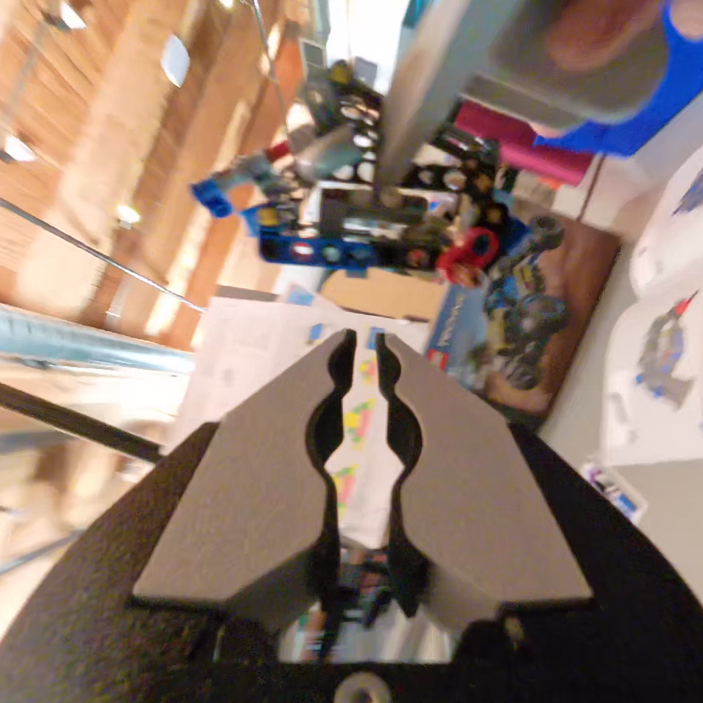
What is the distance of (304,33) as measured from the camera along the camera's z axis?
5271 millimetres

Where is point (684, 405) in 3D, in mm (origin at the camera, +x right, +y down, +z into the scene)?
(192, 32, 258)

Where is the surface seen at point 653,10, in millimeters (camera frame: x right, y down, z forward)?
(67, -74, 105)

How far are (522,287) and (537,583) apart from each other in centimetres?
42.4

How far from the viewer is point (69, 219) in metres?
3.42

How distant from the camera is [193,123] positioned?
188.27 inches

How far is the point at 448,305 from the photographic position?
45.9 centimetres

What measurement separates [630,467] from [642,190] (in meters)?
0.30

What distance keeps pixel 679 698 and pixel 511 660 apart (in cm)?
1.9

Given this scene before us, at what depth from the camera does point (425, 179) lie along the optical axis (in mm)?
135

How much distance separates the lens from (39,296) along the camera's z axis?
3366 millimetres

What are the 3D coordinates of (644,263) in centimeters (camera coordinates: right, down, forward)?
(22.7, -6.6, 35.5)

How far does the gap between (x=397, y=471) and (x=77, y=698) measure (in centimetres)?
51.5

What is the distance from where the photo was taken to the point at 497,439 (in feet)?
0.30

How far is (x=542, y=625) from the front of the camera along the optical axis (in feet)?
0.19

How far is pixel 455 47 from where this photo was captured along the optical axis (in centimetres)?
11.2
